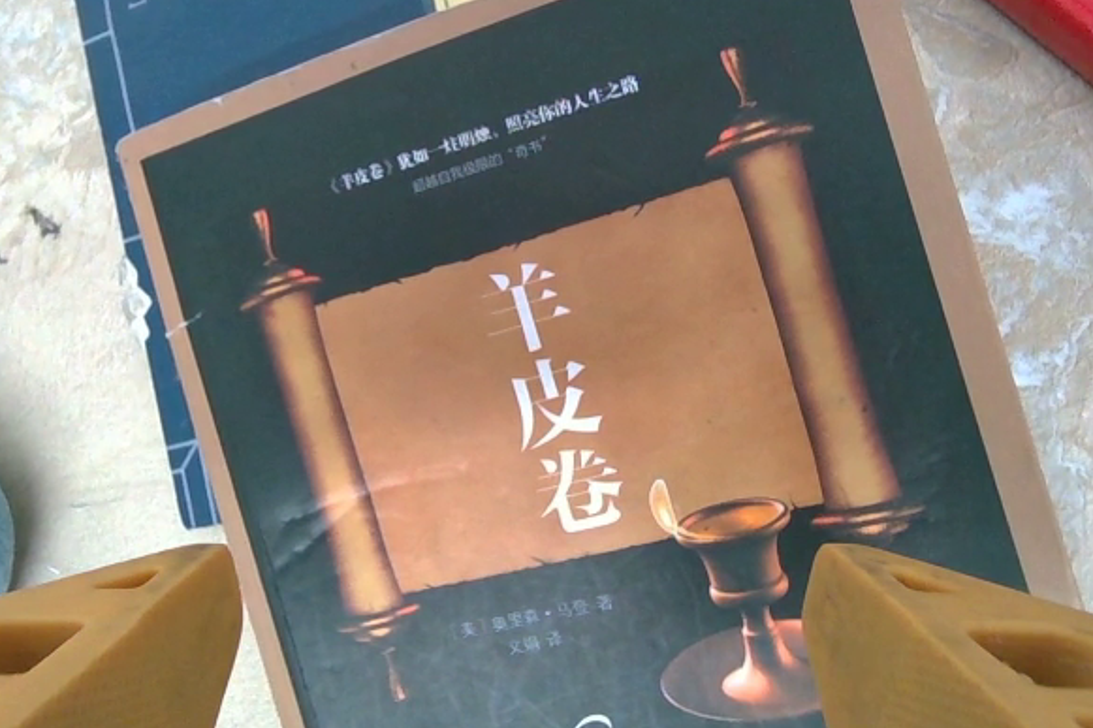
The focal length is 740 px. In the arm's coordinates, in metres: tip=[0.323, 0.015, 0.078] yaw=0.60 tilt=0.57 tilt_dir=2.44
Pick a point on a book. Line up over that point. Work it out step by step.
Book: at (572, 290)
Where the gripper would land: (562, 517)
Offset right in the image ≈ 0.002 m
Offset up in the image ≈ 0.041 m
Image right, in the arm's axes = (cos(yaw), sin(yaw)) = (cos(0.60), sin(0.60)) = (0.825, 0.565)
Image up, in the arm's axes = (-sin(yaw), cos(yaw)) = (-0.565, 0.825)
Move = offset right × image right + offset up × image up = 0.002 × (0.825, 0.565) + 0.041 × (-0.565, 0.825) = (-0.022, 0.035) m
New position = tip + move = (0.323, 0.015) + (-0.022, 0.035) = (0.301, 0.050) m
Distance to move = √((-0.022)² + 0.035²) = 0.041 m
Lined up to begin with (within 0.02 m)? 0.041 ≥ 0.02, so no
